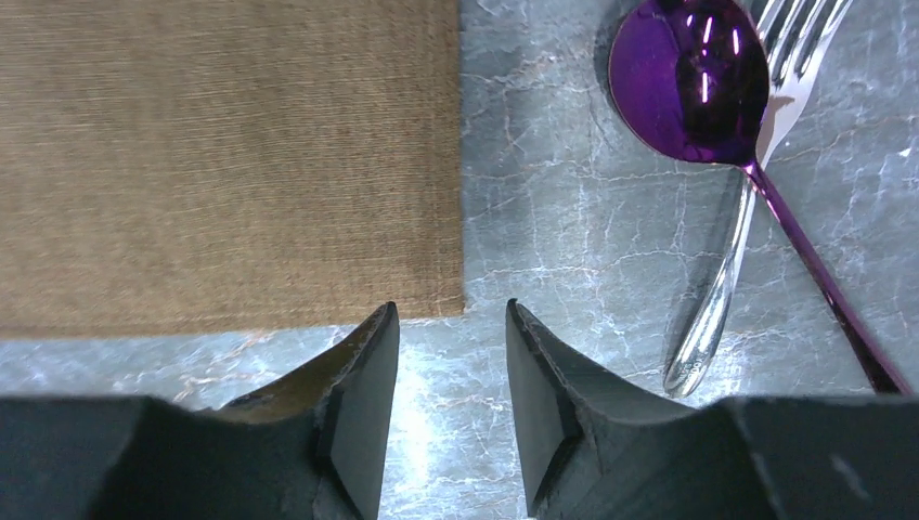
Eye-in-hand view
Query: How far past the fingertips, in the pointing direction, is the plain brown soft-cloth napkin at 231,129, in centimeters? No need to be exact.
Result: It's 5 centimeters.
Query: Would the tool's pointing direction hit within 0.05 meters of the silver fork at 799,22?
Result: No
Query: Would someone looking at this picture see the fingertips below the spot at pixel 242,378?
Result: No.
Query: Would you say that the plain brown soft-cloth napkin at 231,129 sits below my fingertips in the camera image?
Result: No.
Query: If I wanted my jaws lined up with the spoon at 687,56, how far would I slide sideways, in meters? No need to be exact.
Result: 0.06 meters to the right or so.
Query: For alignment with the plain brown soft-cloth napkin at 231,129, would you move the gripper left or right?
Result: Pretty sure it's left.
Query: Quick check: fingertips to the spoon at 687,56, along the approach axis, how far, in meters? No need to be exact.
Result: About 0.04 meters, forward only.
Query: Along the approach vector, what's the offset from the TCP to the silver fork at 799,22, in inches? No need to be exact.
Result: Approx. 2 inches.
